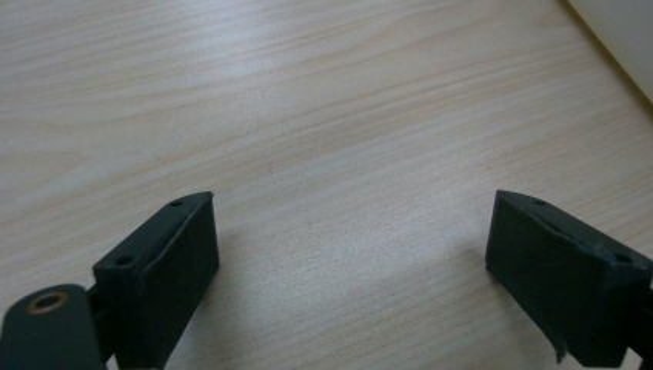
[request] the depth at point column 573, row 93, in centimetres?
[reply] 13.5 centimetres
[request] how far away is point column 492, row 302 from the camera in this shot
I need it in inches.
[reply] 3.7 inches
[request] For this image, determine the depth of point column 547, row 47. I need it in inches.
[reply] 5.8 inches
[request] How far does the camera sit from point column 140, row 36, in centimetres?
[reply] 14.7 centimetres
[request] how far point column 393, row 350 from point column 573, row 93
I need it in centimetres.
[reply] 12.6 centimetres
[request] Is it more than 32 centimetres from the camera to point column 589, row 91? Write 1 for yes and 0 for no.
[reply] 0
